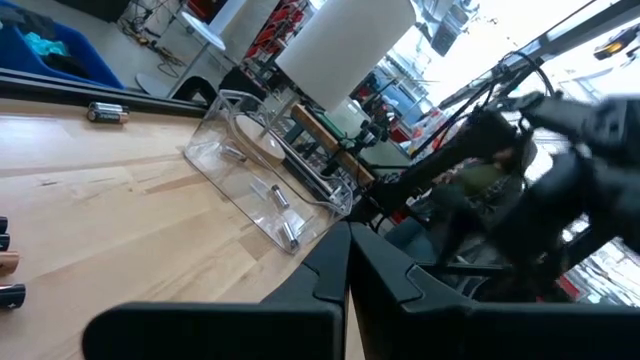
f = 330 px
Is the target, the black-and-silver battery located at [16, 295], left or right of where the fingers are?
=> left
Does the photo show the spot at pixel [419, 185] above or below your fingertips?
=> above
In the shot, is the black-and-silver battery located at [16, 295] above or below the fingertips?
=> below
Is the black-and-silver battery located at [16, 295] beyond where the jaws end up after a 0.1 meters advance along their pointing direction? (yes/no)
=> no
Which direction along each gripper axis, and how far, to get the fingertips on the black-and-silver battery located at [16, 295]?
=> 0.194 meters to the left / 0.074 meters down / 0.061 meters forward
